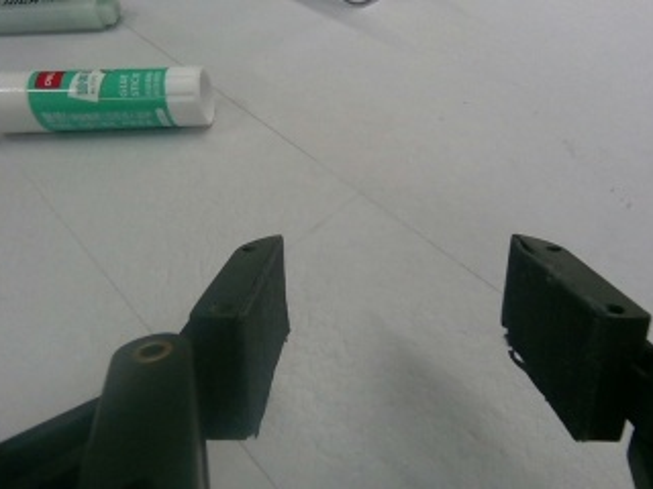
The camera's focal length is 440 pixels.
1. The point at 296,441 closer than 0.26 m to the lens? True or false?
true
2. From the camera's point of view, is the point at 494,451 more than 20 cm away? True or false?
false
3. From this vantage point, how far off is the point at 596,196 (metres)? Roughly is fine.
0.17 m
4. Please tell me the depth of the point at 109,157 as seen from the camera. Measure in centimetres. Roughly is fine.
20 cm
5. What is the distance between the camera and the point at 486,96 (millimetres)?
213 mm
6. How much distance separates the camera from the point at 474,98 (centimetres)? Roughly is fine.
21 cm
